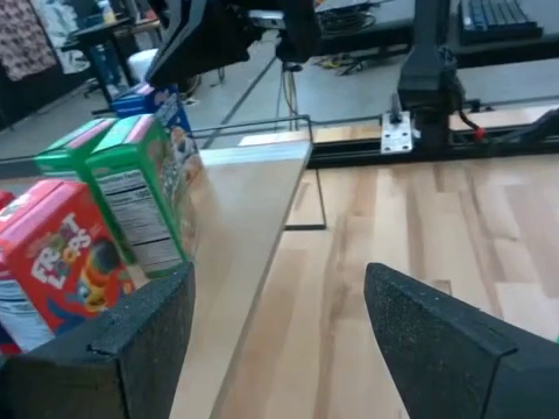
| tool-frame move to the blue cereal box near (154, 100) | 11.0 centimetres to the left; 3.1 centimetres up; 32.4 centimetres forward |
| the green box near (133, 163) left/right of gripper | Left |
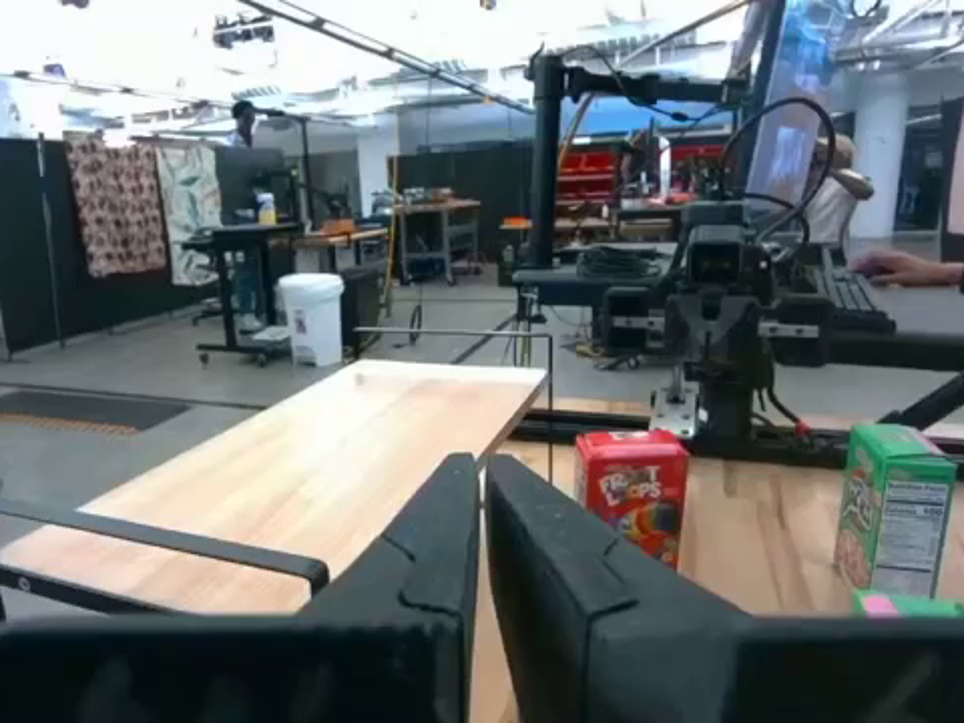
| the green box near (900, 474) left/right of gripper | Right |
